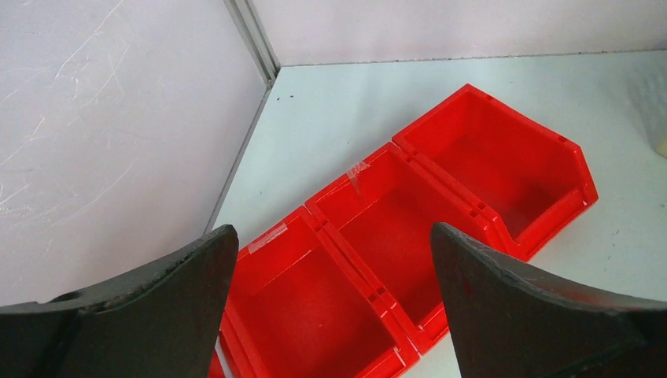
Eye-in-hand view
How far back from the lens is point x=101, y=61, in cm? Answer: Around 35.3 cm.
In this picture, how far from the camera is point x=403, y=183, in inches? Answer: Depth: 15.7 in.
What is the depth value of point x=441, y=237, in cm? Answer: Estimated at 13.3 cm.
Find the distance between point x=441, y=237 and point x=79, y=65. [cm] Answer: Just about 38.3 cm.
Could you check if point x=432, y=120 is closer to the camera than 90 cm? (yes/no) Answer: yes
